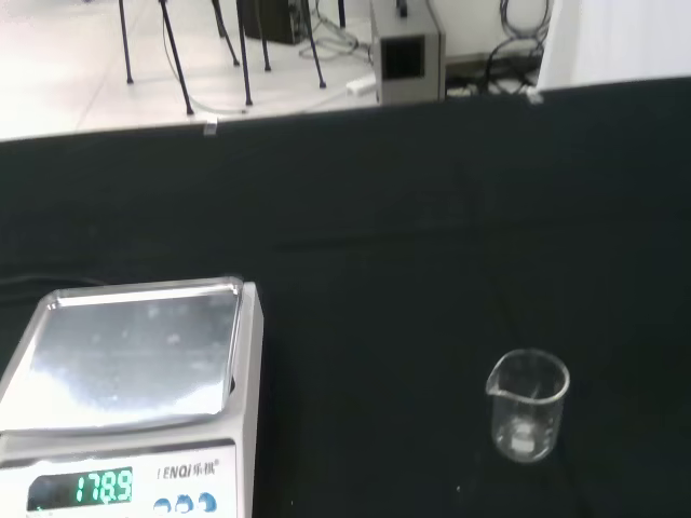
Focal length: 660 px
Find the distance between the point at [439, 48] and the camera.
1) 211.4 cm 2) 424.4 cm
1
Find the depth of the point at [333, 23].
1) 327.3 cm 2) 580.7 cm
1
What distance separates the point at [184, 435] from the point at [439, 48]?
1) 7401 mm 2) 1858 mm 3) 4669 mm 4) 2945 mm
2
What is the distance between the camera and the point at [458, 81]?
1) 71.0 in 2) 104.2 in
2
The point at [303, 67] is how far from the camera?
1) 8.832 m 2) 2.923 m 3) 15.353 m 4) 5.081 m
2
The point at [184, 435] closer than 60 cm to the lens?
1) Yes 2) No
1
